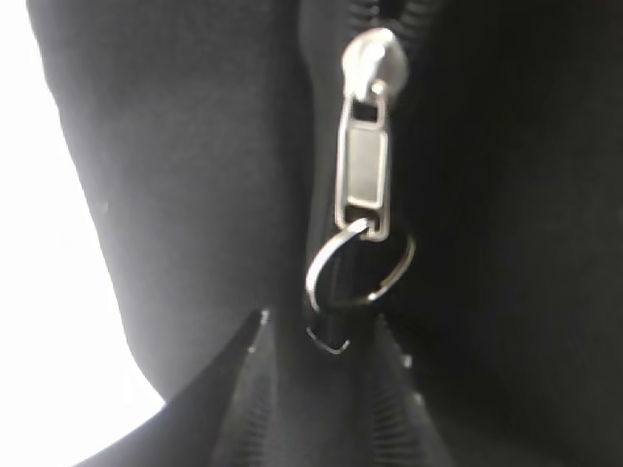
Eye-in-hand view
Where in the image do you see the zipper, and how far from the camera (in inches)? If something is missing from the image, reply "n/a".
x=365, y=161, 3.2 in
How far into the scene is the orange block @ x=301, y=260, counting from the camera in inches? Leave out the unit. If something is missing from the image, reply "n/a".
n/a
